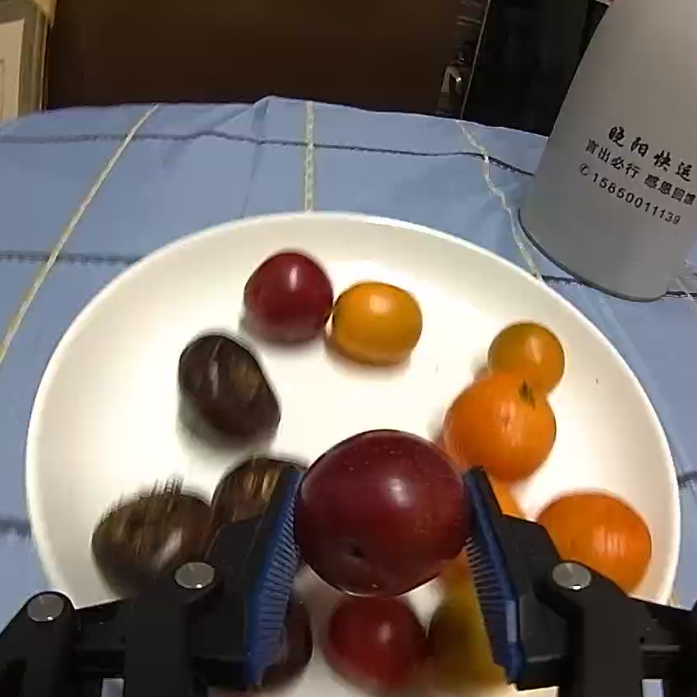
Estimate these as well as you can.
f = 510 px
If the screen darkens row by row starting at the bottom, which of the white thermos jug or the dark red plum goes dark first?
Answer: the dark red plum
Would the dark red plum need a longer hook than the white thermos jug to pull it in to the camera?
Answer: no
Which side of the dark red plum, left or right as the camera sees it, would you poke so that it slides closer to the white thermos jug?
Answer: left
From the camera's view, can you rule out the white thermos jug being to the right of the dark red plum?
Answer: no
